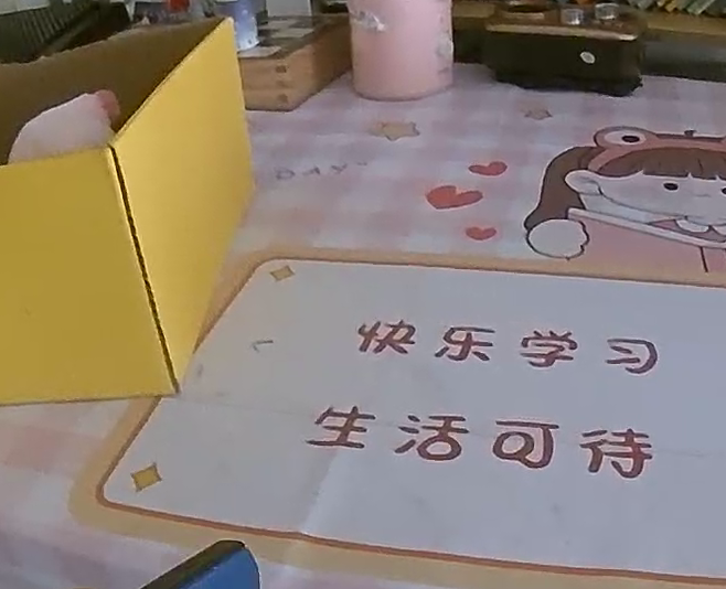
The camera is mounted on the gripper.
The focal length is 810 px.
- i need the depth for the surface at x=54, y=150
Reply in plain English.
- 41.8 centimetres, roughly.
- What distance is the surface at x=281, y=205 from the camera at? Reply in plain English.
- Estimated at 51.4 centimetres.
- Tell me how far into the scene the surface at x=666, y=378 sits, measured from the camera. Reply in plain English.
- Around 33.2 centimetres.
- What depth would a depth sensor at the camera report for the surface at x=213, y=196? Reply in plain English.
- Around 43.9 centimetres.
- Who's farther from the camera here, the surface at x=428, y=555 or the surface at x=248, y=196? Reply in plain English.
- It's the surface at x=248, y=196.
